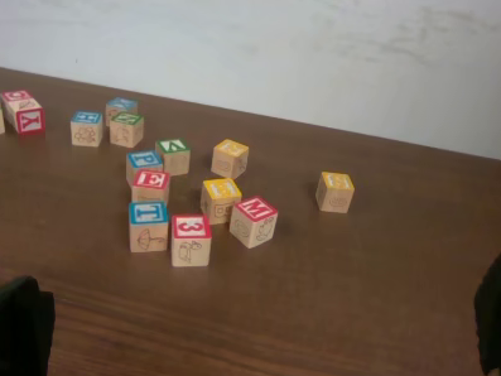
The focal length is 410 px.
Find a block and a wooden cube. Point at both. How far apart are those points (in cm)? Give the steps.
Block: pixel (189, 223), depth ≈ 33.8 cm
Wooden cube: pixel (336, 186), depth ≈ 42.4 cm
Gap in the image plane ≈ 14.2 cm
Depth gap = 42.4 − 33.8 = 8.6 cm
Distance = √(gap in the image plane² + depth gap²) = √(14.2² + 8.6²) = 16.6 cm
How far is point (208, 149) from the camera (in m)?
0.515
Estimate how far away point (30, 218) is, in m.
0.359
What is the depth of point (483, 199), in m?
0.503
